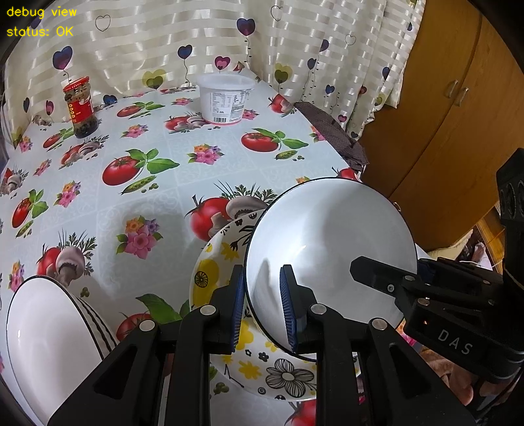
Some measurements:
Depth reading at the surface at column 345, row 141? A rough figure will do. ~64 cm
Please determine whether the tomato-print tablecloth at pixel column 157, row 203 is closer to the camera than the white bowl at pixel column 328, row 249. nope
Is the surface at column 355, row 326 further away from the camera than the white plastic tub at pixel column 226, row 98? nope
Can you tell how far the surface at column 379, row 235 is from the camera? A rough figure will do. ~14 cm
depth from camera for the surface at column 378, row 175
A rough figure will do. ~89 cm
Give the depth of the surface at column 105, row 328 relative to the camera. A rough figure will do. ~13 cm
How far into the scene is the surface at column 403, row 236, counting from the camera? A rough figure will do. ~12 cm
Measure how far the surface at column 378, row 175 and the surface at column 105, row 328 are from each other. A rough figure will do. ~112 cm
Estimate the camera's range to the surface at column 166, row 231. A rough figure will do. ~21 cm
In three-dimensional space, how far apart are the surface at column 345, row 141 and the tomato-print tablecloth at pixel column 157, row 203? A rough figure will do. ~65 cm
